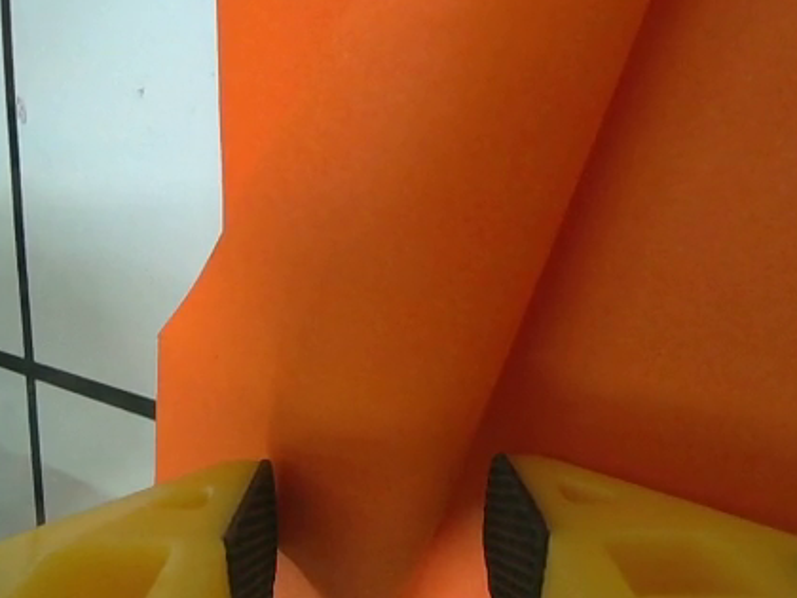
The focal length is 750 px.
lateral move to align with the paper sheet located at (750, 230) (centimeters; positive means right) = 3.6
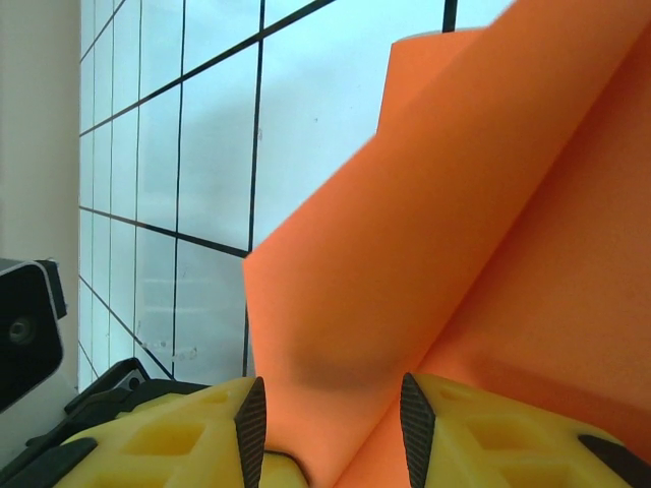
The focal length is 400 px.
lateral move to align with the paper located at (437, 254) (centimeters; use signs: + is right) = 2.4
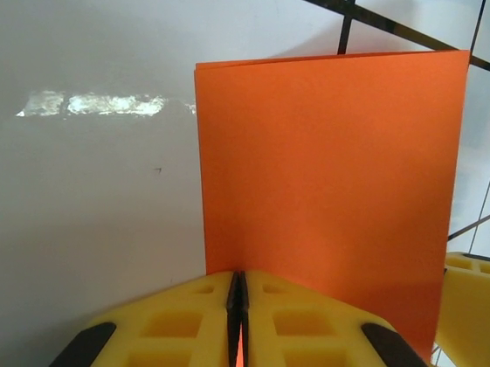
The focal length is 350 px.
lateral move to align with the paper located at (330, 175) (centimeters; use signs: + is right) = 2.6
